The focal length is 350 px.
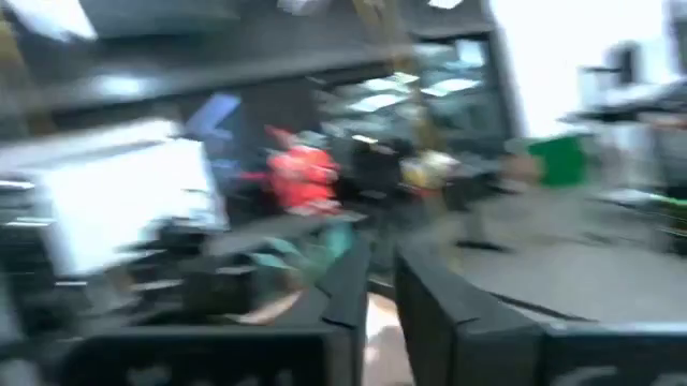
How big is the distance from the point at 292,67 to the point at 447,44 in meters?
1.826

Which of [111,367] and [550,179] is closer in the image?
[111,367]

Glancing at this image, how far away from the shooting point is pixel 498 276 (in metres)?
2.461

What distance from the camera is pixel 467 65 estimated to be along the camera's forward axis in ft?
13.177

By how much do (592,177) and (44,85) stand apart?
502.1cm

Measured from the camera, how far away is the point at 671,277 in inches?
78.85

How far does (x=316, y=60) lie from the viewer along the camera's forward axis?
3.536m

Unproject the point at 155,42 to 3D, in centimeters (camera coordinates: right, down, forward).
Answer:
(-169.7, -129.5, 297.4)

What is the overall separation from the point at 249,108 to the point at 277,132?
32.5cm

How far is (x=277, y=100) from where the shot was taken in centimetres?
327.8

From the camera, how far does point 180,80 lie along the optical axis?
3068 mm

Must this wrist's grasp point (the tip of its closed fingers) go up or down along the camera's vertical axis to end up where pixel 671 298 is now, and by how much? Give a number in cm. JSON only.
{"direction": "down", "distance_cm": 55.9}

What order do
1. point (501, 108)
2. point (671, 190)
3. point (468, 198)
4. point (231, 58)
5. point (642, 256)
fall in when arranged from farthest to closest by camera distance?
point (501, 108) > point (468, 198) > point (231, 58) > point (671, 190) > point (642, 256)

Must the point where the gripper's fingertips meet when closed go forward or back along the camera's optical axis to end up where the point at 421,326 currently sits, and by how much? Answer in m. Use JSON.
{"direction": "back", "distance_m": 0.033}

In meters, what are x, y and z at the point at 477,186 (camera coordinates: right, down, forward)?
(1.373, -0.060, 3.762)

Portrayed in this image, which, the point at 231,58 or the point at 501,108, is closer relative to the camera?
the point at 231,58

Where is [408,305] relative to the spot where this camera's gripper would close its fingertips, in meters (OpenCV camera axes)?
(0.004, 0.010, -0.024)

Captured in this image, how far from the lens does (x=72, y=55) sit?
108.45 inches

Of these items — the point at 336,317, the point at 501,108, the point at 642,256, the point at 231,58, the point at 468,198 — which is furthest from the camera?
the point at 501,108

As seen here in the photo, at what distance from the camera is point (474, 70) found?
4.034 meters

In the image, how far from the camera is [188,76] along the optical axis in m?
3.090

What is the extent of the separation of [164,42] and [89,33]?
1.790 feet

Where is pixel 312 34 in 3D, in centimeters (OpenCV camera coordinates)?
(-38.6, -159.9, 352.0)

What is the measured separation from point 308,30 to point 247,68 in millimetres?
752

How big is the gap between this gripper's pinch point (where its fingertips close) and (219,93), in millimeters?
3350

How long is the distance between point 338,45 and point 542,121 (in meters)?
2.301

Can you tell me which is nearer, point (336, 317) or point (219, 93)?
point (336, 317)
